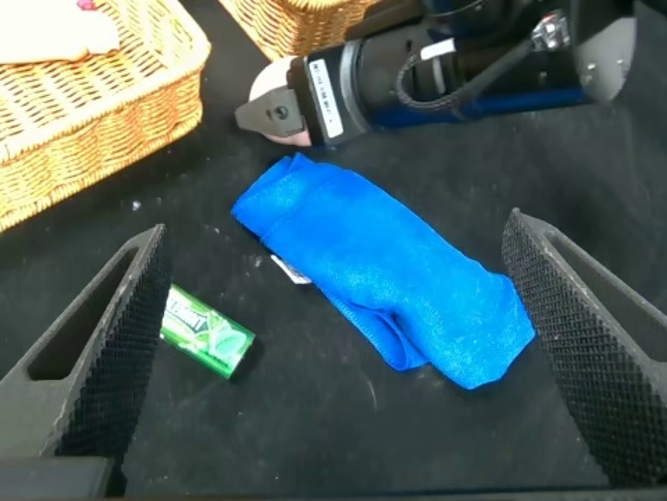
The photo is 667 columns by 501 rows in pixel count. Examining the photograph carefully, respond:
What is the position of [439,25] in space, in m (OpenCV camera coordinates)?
(0.046, -0.097, 0.197)

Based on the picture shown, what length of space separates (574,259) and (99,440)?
102 millimetres

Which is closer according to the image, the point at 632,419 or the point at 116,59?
the point at 632,419

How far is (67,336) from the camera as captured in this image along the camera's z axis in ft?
0.254

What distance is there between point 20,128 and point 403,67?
0.256 meters

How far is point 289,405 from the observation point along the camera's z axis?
0.907 ft

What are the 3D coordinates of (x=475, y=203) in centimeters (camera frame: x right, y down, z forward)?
(11.8, -3.9, 38.5)

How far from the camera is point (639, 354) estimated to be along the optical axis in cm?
8.1

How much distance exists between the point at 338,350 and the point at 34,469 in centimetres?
25.0

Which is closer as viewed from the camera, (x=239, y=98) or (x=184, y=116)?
(x=184, y=116)

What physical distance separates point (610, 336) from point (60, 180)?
0.296 m

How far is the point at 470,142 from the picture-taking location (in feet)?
1.351

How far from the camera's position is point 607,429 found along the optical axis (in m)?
0.088

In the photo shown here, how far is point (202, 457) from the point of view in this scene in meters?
0.251

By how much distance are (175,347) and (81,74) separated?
0.704 ft

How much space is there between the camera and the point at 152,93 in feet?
0.878

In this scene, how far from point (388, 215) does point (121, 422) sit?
237mm

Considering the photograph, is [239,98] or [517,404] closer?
[517,404]

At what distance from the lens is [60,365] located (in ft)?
0.242

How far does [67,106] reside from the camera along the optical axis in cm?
30.4

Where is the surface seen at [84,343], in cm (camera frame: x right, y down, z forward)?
(-4.6, 1.7, 7.9)

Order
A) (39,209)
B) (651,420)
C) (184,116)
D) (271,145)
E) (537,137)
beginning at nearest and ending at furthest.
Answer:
(651,420) < (39,209) < (184,116) < (271,145) < (537,137)

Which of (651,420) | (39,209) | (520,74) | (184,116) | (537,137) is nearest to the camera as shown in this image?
(651,420)
